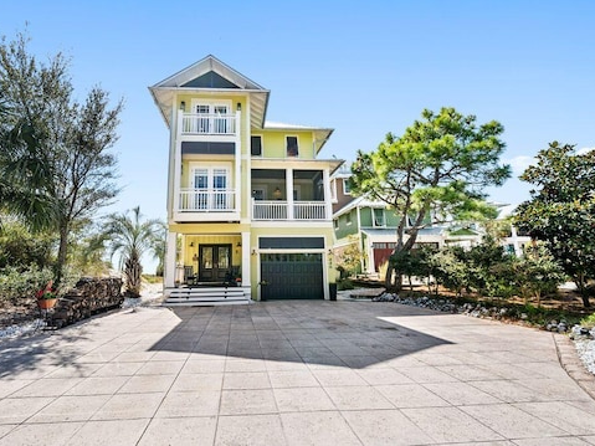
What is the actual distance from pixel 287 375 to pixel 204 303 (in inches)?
330

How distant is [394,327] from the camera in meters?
7.87

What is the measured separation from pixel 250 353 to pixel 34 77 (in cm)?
1281

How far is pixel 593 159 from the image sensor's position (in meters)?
9.27

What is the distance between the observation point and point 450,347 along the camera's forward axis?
239 inches

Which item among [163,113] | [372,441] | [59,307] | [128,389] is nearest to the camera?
[372,441]

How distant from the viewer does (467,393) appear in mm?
3878

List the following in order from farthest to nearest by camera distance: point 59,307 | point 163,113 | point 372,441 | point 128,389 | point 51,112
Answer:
point 163,113, point 51,112, point 59,307, point 128,389, point 372,441

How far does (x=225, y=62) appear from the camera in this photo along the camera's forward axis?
539 inches

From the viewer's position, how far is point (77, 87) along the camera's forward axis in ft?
35.8

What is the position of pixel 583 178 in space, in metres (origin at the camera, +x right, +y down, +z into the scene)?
(7.74, -1.24, 9.34)

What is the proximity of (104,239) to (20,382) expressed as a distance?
36.3ft

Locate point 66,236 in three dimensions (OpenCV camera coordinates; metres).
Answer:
(-9.20, 0.53, 10.72)

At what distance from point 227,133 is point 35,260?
1058 cm

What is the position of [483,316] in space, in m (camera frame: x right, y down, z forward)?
(5.32, 2.72, 9.51)

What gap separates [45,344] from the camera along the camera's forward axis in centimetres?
546

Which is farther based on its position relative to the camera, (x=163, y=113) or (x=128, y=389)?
(x=163, y=113)

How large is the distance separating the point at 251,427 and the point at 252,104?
1429 cm

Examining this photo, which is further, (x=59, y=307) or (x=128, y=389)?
(x=59, y=307)

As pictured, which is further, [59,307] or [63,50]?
[63,50]

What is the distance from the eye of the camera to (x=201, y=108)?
537 inches

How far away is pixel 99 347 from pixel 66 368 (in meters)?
1.25

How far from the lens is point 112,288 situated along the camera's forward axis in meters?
10.5
